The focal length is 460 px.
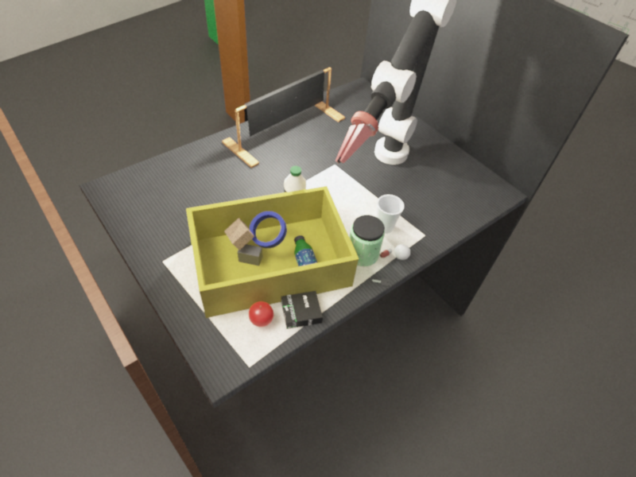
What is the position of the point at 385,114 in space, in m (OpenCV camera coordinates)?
(0.212, -0.388, 1.444)

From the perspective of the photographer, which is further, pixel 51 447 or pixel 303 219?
pixel 51 447

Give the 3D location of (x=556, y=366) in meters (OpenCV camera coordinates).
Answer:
(0.984, 0.529, 1.906)

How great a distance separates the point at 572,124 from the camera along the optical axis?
125.0 cm

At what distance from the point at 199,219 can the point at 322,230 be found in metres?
0.341

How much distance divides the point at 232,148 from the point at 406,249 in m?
0.668

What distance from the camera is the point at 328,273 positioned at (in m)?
1.132

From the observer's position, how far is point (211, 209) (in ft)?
3.941

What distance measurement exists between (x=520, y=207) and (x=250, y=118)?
3.002 ft

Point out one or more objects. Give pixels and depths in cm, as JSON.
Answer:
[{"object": "cup", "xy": [391, 207], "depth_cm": 132.7}, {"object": "jar", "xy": [367, 238], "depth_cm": 116.4}, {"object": "ball", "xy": [402, 252], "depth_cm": 124.7}, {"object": "block", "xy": [250, 254], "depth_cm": 120.0}]

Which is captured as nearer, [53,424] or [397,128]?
[397,128]

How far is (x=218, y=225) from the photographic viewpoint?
125.3cm

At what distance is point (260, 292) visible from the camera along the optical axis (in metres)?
1.107

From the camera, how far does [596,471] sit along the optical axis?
165.7cm

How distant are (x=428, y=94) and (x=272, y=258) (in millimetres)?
839

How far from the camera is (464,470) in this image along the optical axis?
5.354 ft

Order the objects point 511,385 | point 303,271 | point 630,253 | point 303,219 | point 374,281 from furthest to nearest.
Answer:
point 630,253
point 511,385
point 303,219
point 374,281
point 303,271

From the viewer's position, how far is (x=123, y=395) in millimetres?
1727
